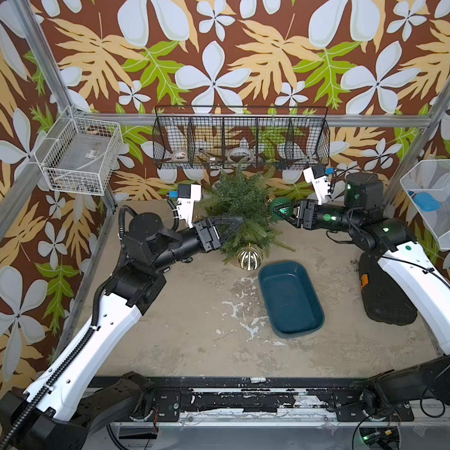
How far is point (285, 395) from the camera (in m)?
0.778
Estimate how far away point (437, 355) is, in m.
0.860
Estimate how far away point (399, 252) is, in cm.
49.7
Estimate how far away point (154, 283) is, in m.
0.507
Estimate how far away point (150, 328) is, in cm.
90.1
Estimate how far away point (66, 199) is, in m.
0.935
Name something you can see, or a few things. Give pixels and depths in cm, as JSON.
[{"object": "gold ribbed ornament", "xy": [249, 258], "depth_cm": 75.4}, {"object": "white wire basket", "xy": [77, 153], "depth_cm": 87.6}, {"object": "blue object in mesh basket", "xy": [427, 202], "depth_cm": 87.7}, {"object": "black wire basket", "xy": [225, 136], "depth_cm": 99.0}, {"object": "teal plastic tray", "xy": [292, 302], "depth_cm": 94.7}, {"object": "small green christmas tree", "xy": [239, 188], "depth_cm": 79.4}]
